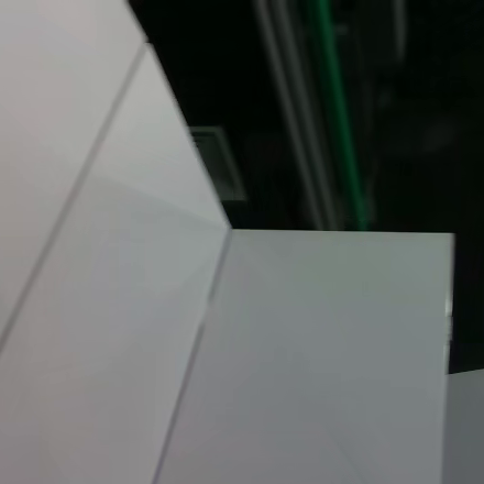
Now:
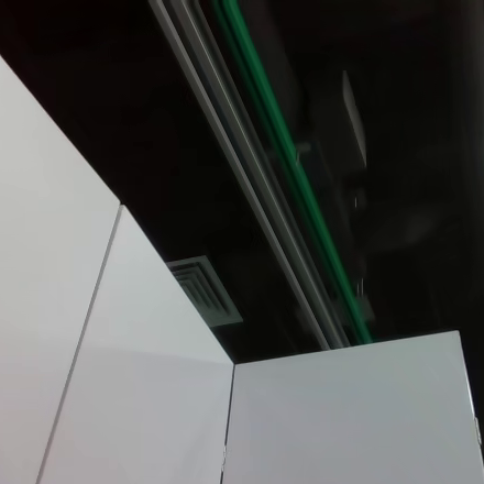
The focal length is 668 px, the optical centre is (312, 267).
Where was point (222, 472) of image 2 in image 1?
[201, 324]
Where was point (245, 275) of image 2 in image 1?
[258, 153]
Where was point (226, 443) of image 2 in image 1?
[209, 299]
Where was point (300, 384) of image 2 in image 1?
[291, 258]
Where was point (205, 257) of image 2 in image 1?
[220, 128]
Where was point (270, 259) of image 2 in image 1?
[285, 140]
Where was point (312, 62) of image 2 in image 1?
out of view
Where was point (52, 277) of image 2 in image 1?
[65, 100]
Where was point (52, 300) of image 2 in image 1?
[62, 123]
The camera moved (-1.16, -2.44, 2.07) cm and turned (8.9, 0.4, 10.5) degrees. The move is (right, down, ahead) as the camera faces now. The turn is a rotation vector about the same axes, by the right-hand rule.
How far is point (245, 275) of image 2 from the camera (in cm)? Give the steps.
Match in image 1: (258, 153)
Lens distortion: small
Without the rotation = (258, 153) rotated by (-8.9, -0.4, -10.5) degrees = (244, 269)
Disparity in y = 269 - 275 = -6 px, too small to triangulate
Depth ≈ 297.1 cm
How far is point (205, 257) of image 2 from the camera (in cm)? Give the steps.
Match in image 1: (220, 128)
Lens distortion: small
Without the rotation = (220, 128) rotated by (-8.9, -0.4, -10.5) degrees = (203, 252)
Disparity in y = 252 - 257 = -5 px, too small to triangulate
Depth ≈ 289.4 cm
